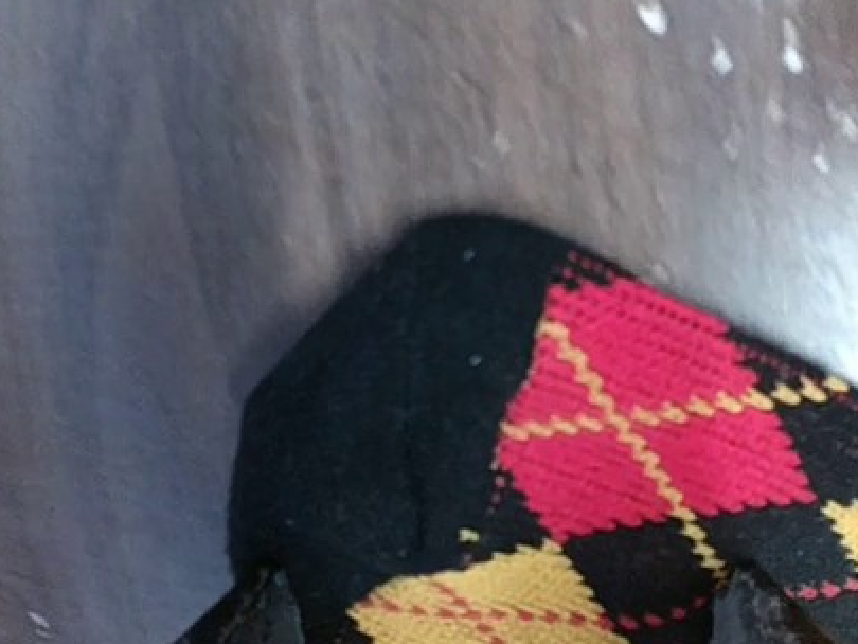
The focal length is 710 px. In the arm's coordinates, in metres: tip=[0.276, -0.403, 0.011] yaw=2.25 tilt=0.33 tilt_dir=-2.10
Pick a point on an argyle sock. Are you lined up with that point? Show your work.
Argyle sock: pixel (515, 464)
Spot straight below the gripper: (507, 606)
Offset right in the image: about 0.001 m
Offset up in the image: about 0.024 m
Image right, in the arm's axes = (cos(yaw), sin(yaw)) = (cos(2.25), sin(2.25)) = (-0.628, 0.778)
Image up, in the arm's axes = (-sin(yaw), cos(yaw)) = (-0.778, -0.628)
Move = offset right * image right + offset up * image up = 0.001 * (-0.628, 0.778) + 0.024 * (-0.778, -0.628) = (-0.019, -0.014) m
New position = tip + move = (0.276, -0.403) + (-0.019, -0.014) = (0.257, -0.417) m
Distance to move = sqrt((-0.019)^2 + (-0.014)^2) = 0.024 m
Lined up (within 0.02 m)? 0.024 >= 0.02, so no
